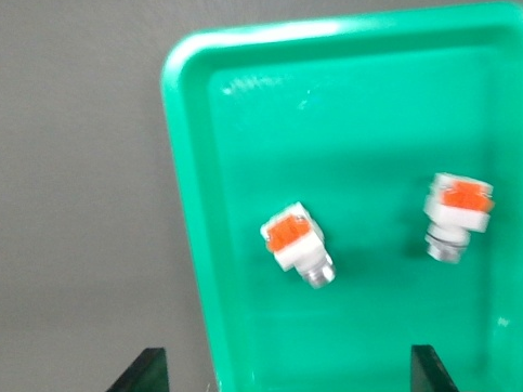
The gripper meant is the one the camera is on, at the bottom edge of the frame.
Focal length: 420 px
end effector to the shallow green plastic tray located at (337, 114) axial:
16.2 cm
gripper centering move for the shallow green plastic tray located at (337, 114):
Right by 2.5 cm; up by 12.5 cm
